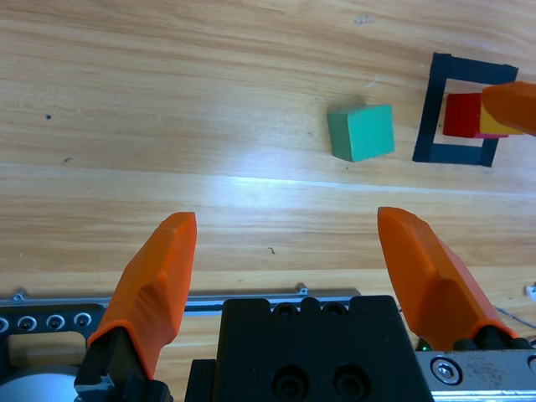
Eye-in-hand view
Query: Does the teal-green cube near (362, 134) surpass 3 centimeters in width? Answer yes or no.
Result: yes
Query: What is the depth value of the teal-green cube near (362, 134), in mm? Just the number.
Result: 268
